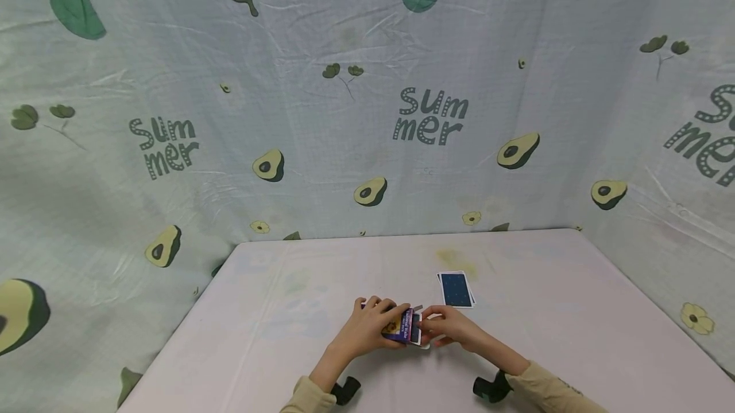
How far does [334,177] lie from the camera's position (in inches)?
27.70

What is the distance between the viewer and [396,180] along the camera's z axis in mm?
702

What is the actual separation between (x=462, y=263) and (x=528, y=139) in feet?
1.172

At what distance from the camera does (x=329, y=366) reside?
0.405 m

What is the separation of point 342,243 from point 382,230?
12.6 cm

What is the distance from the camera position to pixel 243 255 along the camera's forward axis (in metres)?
0.789

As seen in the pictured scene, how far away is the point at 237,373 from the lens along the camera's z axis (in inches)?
19.74

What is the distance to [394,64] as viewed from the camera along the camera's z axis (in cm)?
54.4

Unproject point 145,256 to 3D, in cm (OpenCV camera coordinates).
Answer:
(-44.1, 10.7, 54.0)

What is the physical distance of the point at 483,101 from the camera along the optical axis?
577 mm

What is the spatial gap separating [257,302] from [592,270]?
0.771 meters

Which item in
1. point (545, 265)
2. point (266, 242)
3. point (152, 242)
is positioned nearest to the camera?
point (152, 242)

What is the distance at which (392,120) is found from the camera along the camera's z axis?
612 mm

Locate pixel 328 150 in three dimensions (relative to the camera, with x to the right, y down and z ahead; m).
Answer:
(-0.102, -0.150, 0.661)

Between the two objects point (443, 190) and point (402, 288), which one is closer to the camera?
point (402, 288)

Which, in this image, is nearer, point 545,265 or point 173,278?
point 173,278

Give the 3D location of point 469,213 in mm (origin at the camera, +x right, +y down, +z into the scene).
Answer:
(273, 21, 761)

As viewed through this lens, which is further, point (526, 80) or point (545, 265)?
point (545, 265)

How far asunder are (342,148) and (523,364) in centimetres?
56.2

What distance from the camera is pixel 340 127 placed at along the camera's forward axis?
2.057ft

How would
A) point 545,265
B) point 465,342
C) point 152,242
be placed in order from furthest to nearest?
point 545,265 → point 152,242 → point 465,342

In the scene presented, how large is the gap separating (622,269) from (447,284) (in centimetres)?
39.5

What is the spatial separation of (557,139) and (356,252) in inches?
22.60
